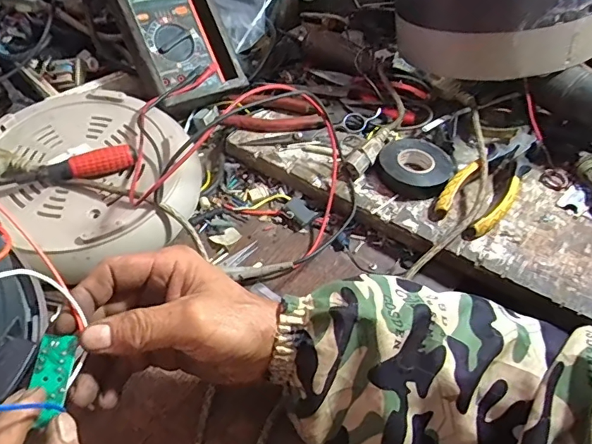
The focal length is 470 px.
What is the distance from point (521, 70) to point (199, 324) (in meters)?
0.415

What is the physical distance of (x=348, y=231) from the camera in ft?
1.568

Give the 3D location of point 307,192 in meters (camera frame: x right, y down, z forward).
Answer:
(0.012, -0.032, 0.496)

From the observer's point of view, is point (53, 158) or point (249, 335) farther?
point (53, 158)

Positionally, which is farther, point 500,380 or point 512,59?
point 512,59

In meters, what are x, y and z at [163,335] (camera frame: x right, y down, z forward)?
(-0.076, 0.065, 0.268)

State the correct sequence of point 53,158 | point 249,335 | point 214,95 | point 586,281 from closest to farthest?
point 249,335, point 586,281, point 53,158, point 214,95

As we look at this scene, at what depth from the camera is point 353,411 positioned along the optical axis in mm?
313

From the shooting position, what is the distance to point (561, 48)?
0.467 meters

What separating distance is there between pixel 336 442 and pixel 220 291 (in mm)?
134

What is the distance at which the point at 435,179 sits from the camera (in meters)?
0.462

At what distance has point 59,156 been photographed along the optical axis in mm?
455

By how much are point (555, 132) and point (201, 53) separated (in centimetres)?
41.1

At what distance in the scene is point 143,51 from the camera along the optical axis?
0.508m

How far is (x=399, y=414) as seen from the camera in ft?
1.025

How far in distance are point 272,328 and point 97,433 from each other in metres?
0.158

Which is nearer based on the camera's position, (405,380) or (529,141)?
(405,380)

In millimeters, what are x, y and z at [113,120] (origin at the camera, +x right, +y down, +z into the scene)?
(-190, -106, 487)

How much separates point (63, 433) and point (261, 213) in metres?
0.289

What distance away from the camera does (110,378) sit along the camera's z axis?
29.4 centimetres

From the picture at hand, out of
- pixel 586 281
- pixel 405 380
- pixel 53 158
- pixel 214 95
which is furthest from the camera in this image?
pixel 214 95

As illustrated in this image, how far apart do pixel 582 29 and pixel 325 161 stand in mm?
284

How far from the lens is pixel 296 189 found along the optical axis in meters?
0.505
